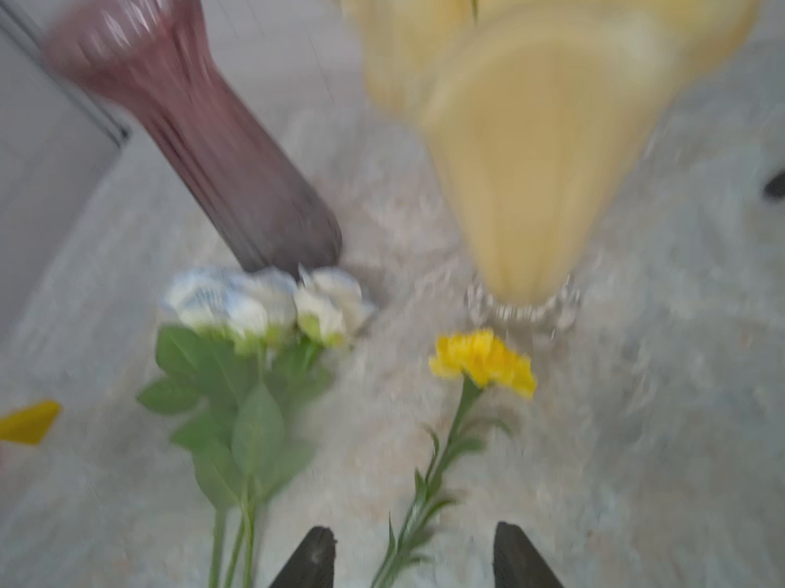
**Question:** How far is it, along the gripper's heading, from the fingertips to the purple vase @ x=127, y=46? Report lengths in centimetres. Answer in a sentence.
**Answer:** In the gripper's forward direction, the gap from the tips to the purple vase @ x=127, y=46 measures 19.9 centimetres.

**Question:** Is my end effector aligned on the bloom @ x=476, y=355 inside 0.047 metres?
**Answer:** No.

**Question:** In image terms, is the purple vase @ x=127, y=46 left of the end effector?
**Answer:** Yes.

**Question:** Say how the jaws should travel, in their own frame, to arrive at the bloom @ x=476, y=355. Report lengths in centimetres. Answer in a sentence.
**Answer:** The fingertips will meet the bloom @ x=476, y=355 after a gripper-frame move of 4.4 centimetres right, 5.6 centimetres down and 17.8 centimetres forward.

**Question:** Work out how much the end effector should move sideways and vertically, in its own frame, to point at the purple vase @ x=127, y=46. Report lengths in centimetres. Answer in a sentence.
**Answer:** The in-plane displacement from the gripper axis to the purple vase @ x=127, y=46 amounts to 17.3 centimetres left and 12.9 centimetres up.

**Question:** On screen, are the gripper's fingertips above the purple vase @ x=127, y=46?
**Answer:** No.

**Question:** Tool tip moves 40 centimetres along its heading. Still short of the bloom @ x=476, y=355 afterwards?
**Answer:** No.

